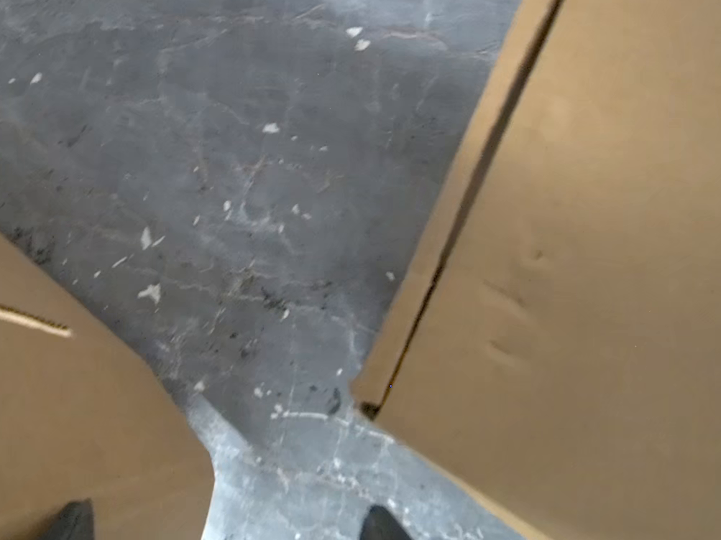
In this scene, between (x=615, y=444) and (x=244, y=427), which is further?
(x=244, y=427)

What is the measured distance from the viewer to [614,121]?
15.8 cm

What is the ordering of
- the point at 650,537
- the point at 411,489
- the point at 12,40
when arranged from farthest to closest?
the point at 12,40 → the point at 411,489 → the point at 650,537

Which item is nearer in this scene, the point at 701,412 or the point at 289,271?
the point at 701,412

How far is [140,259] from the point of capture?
0.211 m

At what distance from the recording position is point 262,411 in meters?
0.202

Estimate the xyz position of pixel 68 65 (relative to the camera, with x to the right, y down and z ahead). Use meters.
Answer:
(-0.153, -0.102, 0.223)

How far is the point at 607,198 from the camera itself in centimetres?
15.6

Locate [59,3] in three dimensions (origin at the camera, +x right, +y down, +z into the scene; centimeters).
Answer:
(-16.3, -13.8, 22.7)

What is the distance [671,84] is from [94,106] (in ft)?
0.742

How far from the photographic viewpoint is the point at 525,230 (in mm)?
155

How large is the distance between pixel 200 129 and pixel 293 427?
0.133 m

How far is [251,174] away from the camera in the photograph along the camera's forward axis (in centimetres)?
21.3

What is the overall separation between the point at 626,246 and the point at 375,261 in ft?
0.273

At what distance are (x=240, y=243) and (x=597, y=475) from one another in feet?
0.463

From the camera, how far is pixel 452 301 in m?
0.153

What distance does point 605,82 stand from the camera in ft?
0.525

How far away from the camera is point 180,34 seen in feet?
0.729

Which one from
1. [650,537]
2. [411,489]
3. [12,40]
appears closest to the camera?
[650,537]

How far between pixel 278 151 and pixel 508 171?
0.099 meters

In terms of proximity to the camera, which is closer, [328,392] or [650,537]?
[650,537]

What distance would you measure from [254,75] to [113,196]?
0.087 metres

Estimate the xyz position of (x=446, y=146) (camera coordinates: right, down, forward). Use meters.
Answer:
(0.031, -0.047, 0.213)
